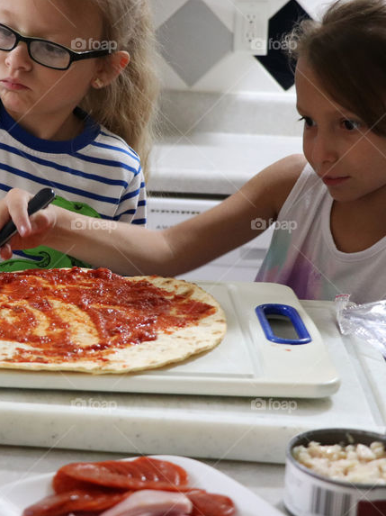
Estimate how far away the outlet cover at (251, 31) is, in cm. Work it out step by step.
Edges: (253, 0), (250, 55)
Actual span ≈ 15.6 cm
Span in the image = √((253 - 250)² + (55 - 0)²) = 55 px
Focal length ≈ 810 px
Depth = focal length · actual span / span in the image = 810 · 15.6 / 55 = 229.7 cm
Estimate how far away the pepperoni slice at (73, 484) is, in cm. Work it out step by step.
Edges: (52, 491), (120, 490)
Actual span ≈ 5.3 cm
Span in the image = √((120 - 52)² + (491 - 490)²) = 68 px
Depth = focal length · actual span / span in the image = 810 · 5.3 / 68 = 63.1 cm
